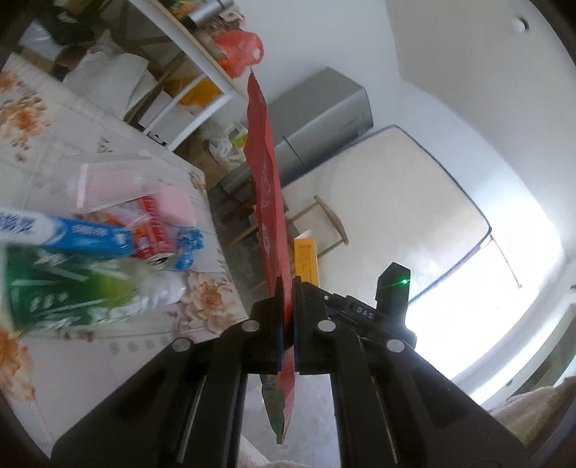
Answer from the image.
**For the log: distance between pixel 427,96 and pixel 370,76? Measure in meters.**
0.80m

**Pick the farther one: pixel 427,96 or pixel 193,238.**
Pixel 427,96

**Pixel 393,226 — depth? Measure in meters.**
1.64m

